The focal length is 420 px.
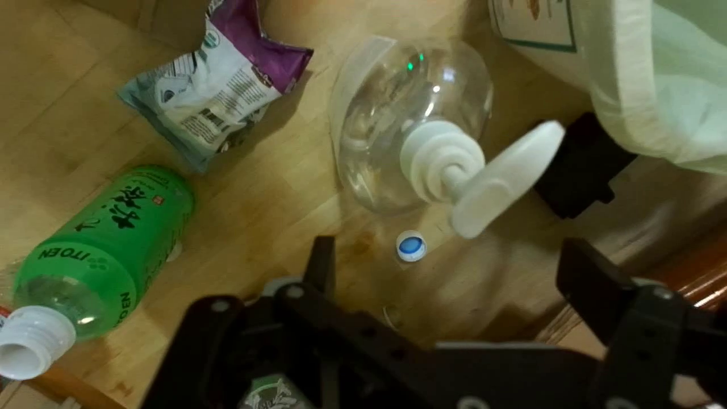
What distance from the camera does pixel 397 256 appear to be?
443 millimetres

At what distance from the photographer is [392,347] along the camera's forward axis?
0.284 feet

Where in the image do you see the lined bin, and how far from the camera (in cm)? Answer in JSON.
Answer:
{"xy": [633, 74], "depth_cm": 17.9}

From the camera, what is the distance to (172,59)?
1.115 feet

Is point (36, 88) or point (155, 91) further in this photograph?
point (36, 88)

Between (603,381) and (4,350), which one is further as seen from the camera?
(4,350)

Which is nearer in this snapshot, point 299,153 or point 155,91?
point 155,91

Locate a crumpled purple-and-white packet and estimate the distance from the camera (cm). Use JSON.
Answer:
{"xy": [221, 84], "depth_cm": 29.2}

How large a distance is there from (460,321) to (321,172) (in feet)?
0.804

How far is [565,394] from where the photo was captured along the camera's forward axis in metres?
0.082

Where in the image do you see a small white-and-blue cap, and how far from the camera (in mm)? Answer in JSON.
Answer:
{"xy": [412, 246], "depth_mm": 437}

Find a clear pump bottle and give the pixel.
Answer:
(446, 153)

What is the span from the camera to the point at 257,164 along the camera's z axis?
38.5 centimetres

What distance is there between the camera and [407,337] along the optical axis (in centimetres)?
48.8

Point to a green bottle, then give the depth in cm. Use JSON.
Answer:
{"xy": [108, 243], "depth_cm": 25.1}

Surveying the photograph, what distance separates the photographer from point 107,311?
240 mm

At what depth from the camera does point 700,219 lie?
18.39 inches

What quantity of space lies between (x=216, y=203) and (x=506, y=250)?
306 mm

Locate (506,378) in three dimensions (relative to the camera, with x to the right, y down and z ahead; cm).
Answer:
(2.9, 3.6, 8.6)

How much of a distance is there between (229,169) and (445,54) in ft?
0.824

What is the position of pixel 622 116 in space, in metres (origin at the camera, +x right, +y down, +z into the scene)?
(0.116, -0.040, 0.189)

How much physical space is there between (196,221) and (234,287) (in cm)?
8.3
